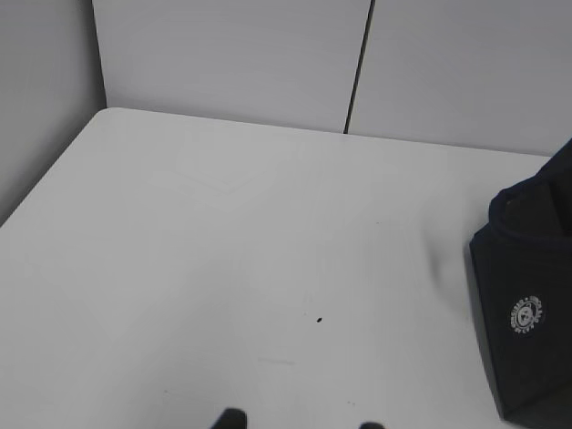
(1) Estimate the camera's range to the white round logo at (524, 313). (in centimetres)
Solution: about 33.7cm
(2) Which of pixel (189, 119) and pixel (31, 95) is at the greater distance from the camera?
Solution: pixel (189, 119)
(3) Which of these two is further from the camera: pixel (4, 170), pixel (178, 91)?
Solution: pixel (178, 91)
